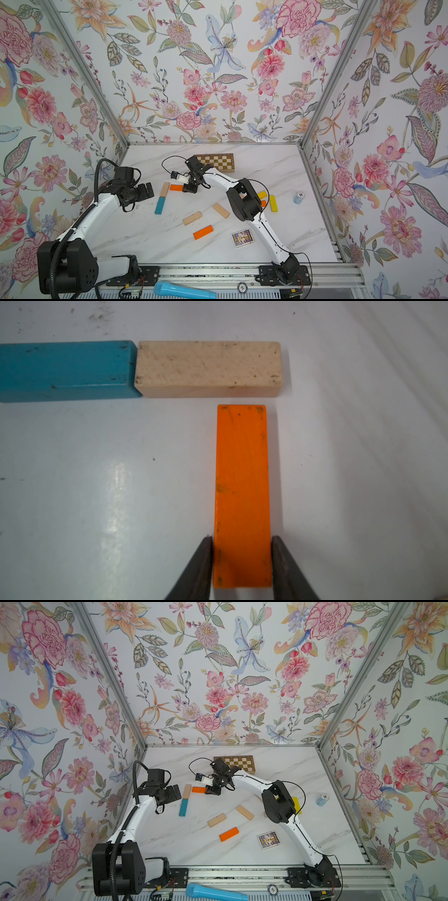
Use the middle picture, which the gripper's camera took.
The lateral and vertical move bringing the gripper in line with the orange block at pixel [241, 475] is 0 cm left and 4 cm up.
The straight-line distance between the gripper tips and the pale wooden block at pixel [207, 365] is 10 cm.
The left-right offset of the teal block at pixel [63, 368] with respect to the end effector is 11 cm left.
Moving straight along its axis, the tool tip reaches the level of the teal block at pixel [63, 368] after 5 cm.
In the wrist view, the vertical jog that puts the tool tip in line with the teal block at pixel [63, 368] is 8 cm up.
